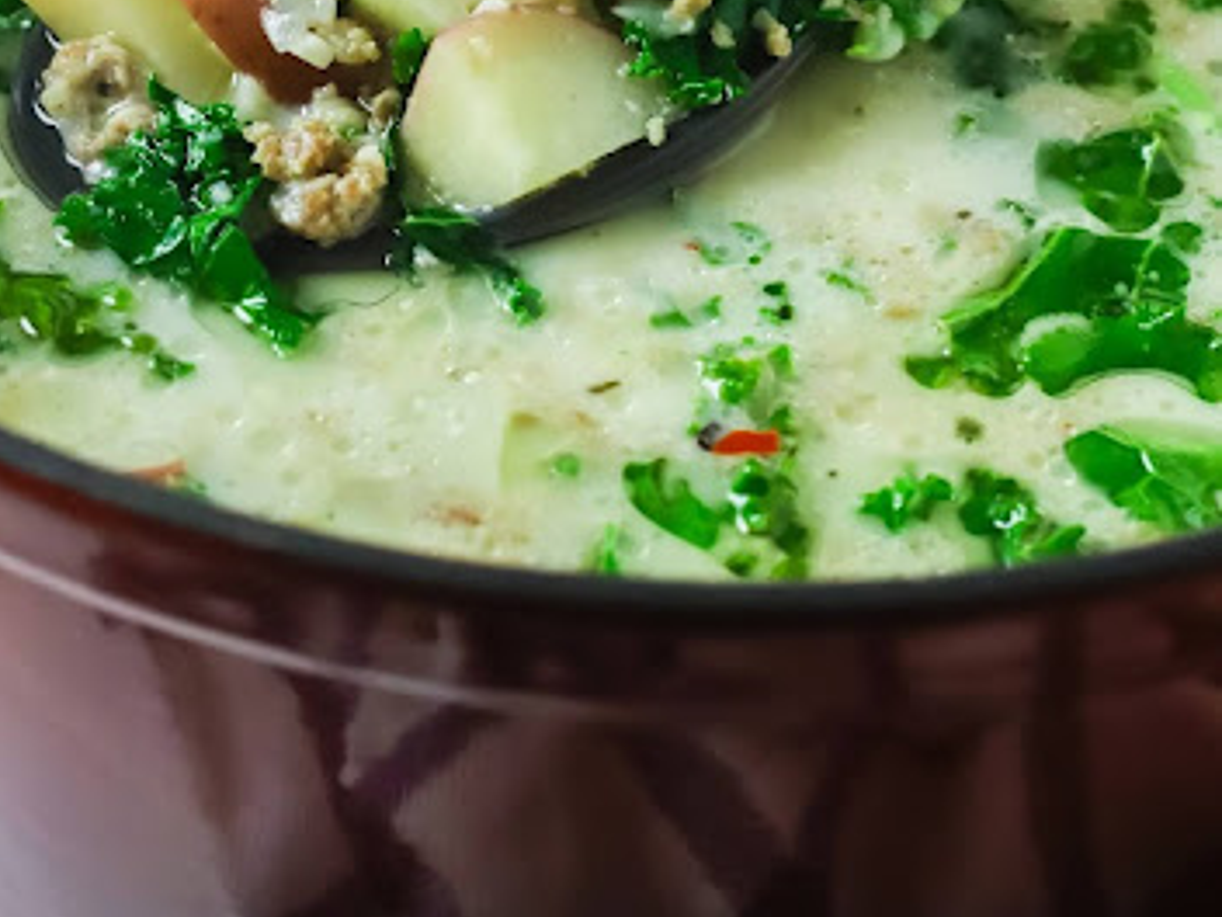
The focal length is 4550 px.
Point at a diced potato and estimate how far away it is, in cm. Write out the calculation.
Pixel: (519, 105)
Edges: (400, 144), (626, 71)
Size in the image = √((626 - 400)² + (144 - 71)²) = 237 px
Real size ≈ 2.7 cm
Depth = focal length × real size / size in the image = 4550 × 2.7 / 237 = 51.8 cm
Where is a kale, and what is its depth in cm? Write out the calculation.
Pixel: (189, 217)
Edges: (126, 144), (296, 345)
Size in the image = √((296 - 126)² + (345 - 144)²) = 263 px
Real size ≈ 3.0 cm
Depth = focal length × real size / size in the image = 4550 × 3.0 / 263 = 51.9 cm
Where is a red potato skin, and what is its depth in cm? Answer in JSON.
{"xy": [234, 12], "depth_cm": 52.7}
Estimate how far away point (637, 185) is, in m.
0.52
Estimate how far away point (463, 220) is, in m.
0.52
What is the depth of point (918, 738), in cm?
41.6
